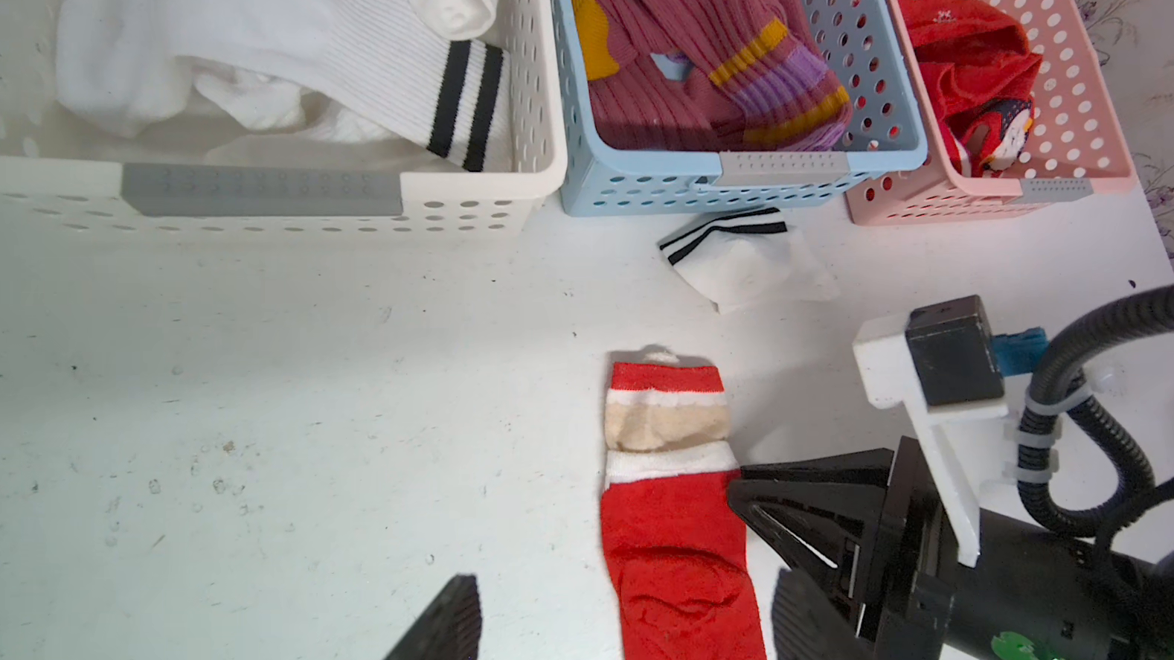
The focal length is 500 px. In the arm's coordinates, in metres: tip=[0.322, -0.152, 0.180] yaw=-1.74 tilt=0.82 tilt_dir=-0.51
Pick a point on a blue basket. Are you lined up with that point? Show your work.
Blue basket: at (811, 178)
Spot straight below the gripper: (517, 523)
Error right in the picture ≈ 0.133 m
Error up in the picture ≈ 0.161 m
Picture right, in the arm's axes = (cos(yaw), sin(yaw)) = (cos(-1.74), sin(-1.74)) = (-0.168, -0.986)
Picture up, in the arm's axes = (-sin(yaw), cos(yaw)) = (0.986, -0.168)
Move = error right · picture right + error up · picture up = 0.133 · (-0.168, -0.986) + 0.161 · (0.986, -0.168) = (0.136, -0.158) m
Goal = tip + move = (0.322, -0.152) + (0.136, -0.158) = (0.458, -0.310) m
Distance to move = √(0.136² + (-0.158)²) = 0.208 m
Lined up (within 0.02 m)? 0.208 ≥ 0.02, so no
